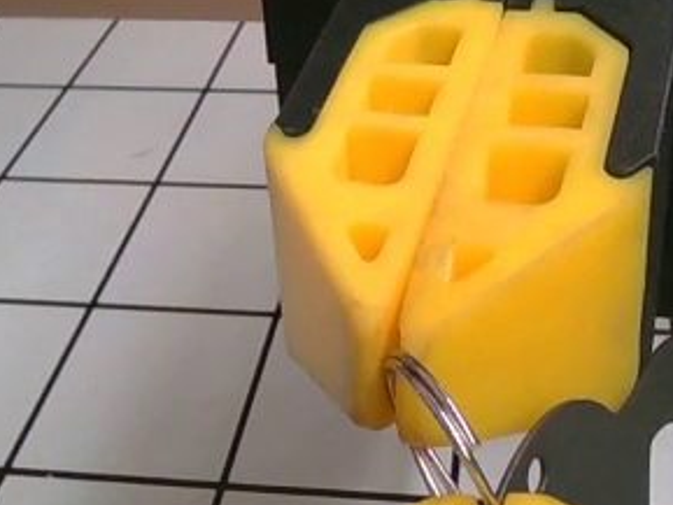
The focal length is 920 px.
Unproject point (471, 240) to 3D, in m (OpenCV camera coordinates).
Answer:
(0.015, -0.001, 0.102)

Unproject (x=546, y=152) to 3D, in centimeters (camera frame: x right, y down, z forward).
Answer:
(2.6, -1.2, 11.1)

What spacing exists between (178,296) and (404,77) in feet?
1.277

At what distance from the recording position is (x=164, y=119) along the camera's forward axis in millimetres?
623

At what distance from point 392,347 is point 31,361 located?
0.414 metres

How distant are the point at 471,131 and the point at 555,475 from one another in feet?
0.145

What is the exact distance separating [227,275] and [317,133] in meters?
0.392

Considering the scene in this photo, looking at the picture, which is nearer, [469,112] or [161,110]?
[469,112]

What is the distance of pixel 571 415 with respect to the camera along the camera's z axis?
0.111m

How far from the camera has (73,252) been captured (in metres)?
0.538

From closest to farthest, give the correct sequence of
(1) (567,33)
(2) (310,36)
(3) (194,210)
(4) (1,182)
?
1. (1) (567,33)
2. (2) (310,36)
3. (3) (194,210)
4. (4) (1,182)

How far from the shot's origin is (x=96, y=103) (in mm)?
646

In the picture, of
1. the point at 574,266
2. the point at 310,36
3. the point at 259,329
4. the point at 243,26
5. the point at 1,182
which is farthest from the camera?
the point at 243,26

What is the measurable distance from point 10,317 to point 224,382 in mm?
129

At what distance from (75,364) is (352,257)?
0.396 meters

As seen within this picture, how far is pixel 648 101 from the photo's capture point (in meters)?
0.113

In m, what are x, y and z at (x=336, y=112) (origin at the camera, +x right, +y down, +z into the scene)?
(0.000, -0.018, 0.121)

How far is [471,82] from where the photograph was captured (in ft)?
0.398

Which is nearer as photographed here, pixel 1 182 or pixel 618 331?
pixel 618 331

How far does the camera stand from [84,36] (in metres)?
0.716

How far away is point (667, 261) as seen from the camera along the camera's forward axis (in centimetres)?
16.3

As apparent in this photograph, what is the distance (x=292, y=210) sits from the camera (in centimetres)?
11.2

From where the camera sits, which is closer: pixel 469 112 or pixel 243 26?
pixel 469 112
